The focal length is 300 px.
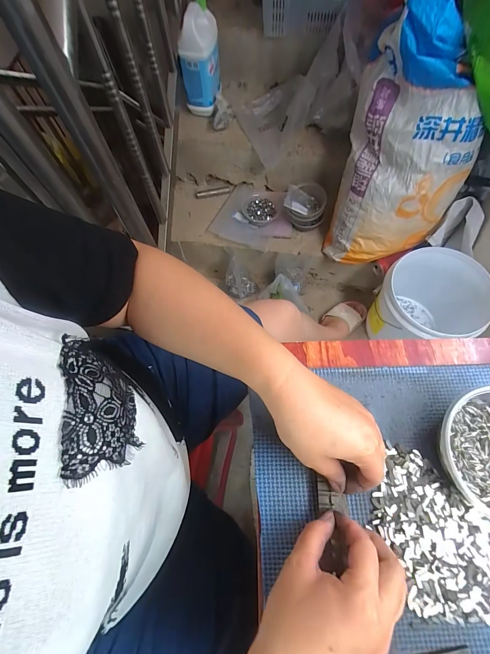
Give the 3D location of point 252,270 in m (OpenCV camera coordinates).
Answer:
(0.029, -0.204, 1.090)

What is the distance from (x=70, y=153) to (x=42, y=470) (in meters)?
0.579

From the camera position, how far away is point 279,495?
0.950ft

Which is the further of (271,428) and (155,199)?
(155,199)

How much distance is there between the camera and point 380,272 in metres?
0.930

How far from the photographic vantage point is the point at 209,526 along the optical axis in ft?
1.489

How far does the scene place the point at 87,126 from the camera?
0.517 metres

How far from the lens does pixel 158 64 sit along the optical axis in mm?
801

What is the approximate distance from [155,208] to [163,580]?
2.817 feet

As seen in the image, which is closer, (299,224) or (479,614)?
(479,614)

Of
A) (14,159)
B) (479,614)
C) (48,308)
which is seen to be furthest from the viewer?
(14,159)

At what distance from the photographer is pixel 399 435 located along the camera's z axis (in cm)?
30.6

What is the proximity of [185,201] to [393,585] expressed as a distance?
1169 millimetres

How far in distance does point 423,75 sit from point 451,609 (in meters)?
0.825

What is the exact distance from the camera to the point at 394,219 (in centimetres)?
79.3

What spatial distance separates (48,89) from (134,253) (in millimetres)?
374

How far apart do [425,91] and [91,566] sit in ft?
2.896

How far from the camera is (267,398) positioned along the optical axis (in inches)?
9.71

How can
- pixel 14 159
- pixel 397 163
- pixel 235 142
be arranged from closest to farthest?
pixel 14 159
pixel 397 163
pixel 235 142

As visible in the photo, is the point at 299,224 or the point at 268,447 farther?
the point at 299,224

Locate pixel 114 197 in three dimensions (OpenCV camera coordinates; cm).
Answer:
(-29.0, -28.7, 66.6)

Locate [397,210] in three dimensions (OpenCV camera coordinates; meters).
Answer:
(0.389, -0.299, 0.768)

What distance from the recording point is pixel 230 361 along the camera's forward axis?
0.265 meters
